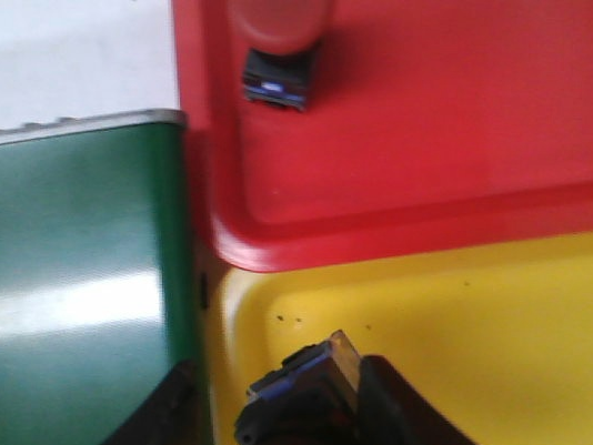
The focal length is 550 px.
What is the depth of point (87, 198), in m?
0.20
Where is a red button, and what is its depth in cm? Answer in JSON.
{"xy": [275, 27], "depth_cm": 19.6}
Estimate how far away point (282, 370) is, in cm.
13.8
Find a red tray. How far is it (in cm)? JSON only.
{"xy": [463, 122], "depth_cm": 26.6}
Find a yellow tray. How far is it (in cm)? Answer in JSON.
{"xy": [513, 335], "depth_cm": 26.0}
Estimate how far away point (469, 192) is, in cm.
26.3
